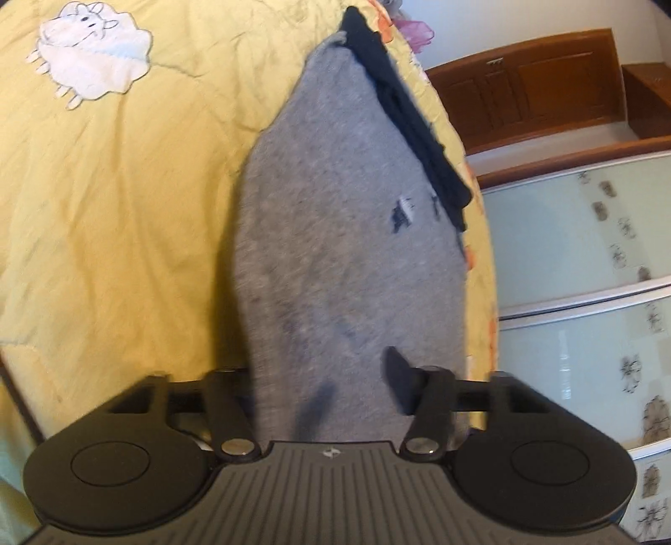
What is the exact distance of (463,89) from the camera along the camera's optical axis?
200.8 centimetres

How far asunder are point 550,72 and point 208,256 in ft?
9.25

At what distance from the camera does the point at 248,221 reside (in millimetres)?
143

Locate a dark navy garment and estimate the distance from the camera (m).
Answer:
[411,125], 0.393 m

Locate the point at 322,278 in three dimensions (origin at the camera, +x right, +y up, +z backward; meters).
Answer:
(-0.005, 0.000, -0.190)

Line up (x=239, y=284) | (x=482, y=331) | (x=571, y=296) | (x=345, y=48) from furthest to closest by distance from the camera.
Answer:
(x=571, y=296)
(x=482, y=331)
(x=345, y=48)
(x=239, y=284)

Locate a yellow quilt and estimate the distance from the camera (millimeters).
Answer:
[125,209], 98 millimeters

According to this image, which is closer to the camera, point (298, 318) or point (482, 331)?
point (298, 318)

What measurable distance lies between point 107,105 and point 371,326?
0.21 meters

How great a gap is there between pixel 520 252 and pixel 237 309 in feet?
4.67

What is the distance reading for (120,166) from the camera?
3.81 inches

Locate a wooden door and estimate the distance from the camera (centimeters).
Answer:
(524, 87), 180.9 centimeters

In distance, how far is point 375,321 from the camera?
0.23 metres

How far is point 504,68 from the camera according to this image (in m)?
1.74

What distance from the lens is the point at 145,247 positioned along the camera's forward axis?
0.10 m

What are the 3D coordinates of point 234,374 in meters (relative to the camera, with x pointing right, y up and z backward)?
(-0.033, -0.033, -0.101)

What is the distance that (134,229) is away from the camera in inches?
3.98

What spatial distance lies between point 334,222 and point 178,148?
11.7cm

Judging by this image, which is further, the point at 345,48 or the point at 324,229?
the point at 345,48

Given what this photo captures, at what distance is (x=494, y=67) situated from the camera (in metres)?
1.76

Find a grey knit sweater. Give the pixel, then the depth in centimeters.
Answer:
(335,251), 20.7 centimeters
